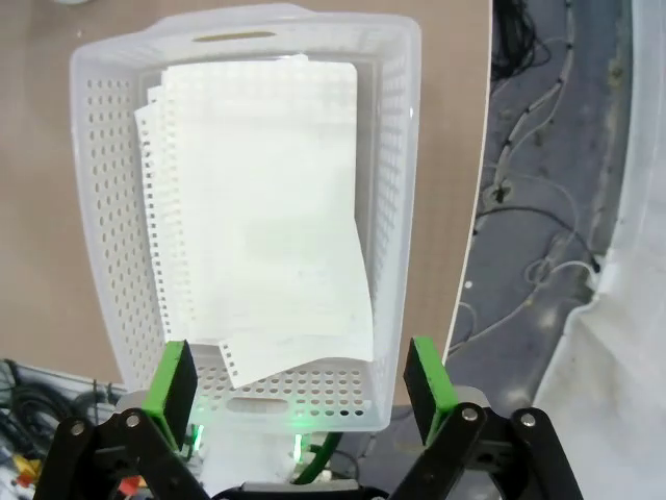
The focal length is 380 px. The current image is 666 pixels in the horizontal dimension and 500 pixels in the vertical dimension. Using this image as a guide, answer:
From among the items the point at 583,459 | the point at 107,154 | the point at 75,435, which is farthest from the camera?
the point at 583,459

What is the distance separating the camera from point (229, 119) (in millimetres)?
257

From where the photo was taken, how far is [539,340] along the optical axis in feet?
4.46

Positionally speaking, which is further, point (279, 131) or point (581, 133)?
point (581, 133)

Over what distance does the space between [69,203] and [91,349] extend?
6.24 inches

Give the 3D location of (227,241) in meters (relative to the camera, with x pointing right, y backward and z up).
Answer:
(-0.085, -0.291, 0.014)

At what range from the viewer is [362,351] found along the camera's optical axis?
1.055 ft

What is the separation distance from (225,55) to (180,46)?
0.04 m

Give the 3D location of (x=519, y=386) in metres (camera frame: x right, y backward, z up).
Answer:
(0.806, -1.443, -0.556)

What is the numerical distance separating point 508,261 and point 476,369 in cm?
46.4

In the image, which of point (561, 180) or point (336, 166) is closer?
point (336, 166)

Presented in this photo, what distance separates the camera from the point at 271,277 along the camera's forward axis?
0.30 m

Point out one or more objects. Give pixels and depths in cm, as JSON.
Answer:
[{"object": "brown table", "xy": [31, 208], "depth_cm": 27.8}, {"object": "paper", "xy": [272, 208], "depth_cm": 28.3}, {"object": "basket", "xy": [401, 208], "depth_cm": 21.8}]

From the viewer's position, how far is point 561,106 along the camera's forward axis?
1028mm

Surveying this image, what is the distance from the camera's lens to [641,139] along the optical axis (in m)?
0.97

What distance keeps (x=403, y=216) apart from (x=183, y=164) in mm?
170

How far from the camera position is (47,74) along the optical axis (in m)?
0.23

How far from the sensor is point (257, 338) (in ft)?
1.05
